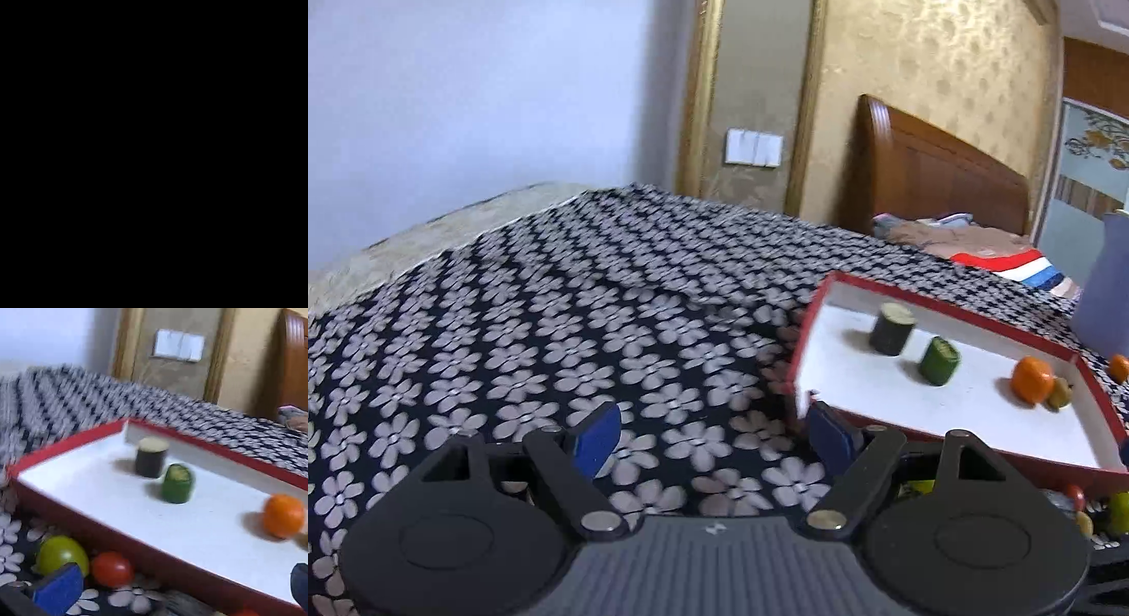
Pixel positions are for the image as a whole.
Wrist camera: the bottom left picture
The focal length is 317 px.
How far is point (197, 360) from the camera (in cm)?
107.5
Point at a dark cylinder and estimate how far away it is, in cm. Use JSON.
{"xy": [150, 457], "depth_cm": 32.1}
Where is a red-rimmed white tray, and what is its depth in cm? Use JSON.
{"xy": [56, 451], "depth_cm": 29.4}
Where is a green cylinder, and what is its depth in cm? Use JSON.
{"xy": [178, 483], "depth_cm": 29.6}
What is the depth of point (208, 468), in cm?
37.0
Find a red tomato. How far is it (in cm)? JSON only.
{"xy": [111, 568], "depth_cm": 19.8}
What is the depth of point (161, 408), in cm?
57.8
